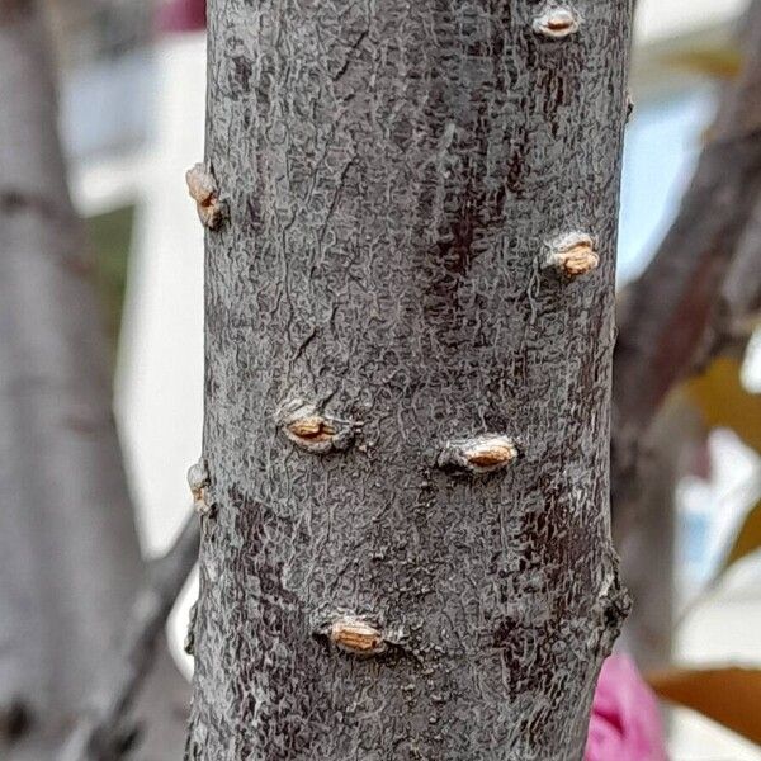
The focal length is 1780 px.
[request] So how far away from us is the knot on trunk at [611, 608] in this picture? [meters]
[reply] approximately 0.255 meters
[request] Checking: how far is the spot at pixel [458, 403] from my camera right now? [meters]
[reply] approximately 0.234 meters
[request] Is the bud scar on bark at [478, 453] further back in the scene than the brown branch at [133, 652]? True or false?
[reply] false
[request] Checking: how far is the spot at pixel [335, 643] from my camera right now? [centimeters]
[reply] approximately 24.2 centimeters
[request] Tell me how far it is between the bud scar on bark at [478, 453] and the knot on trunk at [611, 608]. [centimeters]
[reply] approximately 3.7 centimeters
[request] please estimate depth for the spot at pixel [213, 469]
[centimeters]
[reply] approximately 25.0 centimeters
